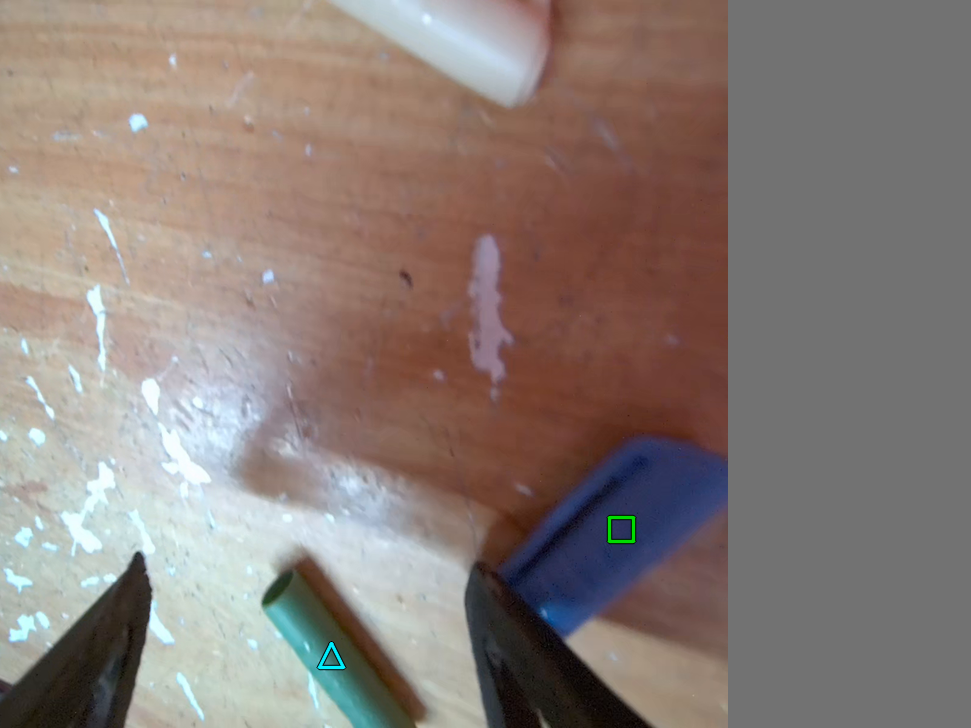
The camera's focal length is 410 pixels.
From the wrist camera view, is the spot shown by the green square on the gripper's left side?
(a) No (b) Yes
(a) No
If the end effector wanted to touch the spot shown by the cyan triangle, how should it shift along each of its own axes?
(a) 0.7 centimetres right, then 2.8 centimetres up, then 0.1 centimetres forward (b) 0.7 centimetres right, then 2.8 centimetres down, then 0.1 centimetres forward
(b) 0.7 centimetres right, then 2.8 centimetres down, then 0.1 centimetres forward
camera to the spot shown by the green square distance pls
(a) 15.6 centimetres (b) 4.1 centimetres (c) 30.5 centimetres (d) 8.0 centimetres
(d) 8.0 centimetres
